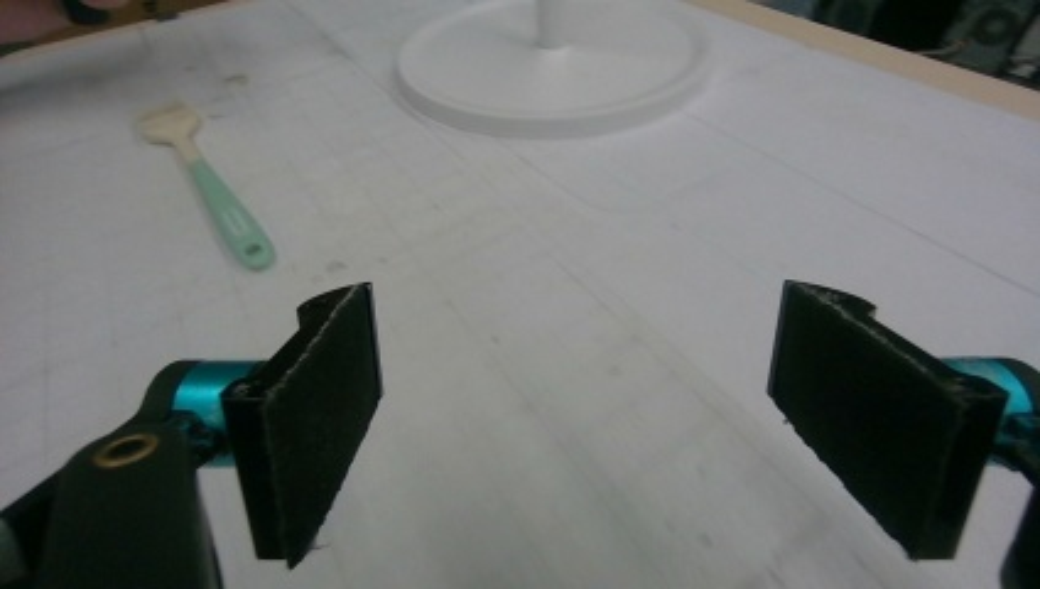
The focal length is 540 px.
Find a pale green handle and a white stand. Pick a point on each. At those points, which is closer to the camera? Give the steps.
Pale green handle: at (239, 229), depth ≈ 25.0 cm
White stand: at (548, 67), depth ≈ 33.5 cm
Comparison: 25.0 < 33.5
Closer to the camera: pale green handle
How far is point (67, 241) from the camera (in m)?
0.258
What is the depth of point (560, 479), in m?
0.158
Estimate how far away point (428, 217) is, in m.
0.251
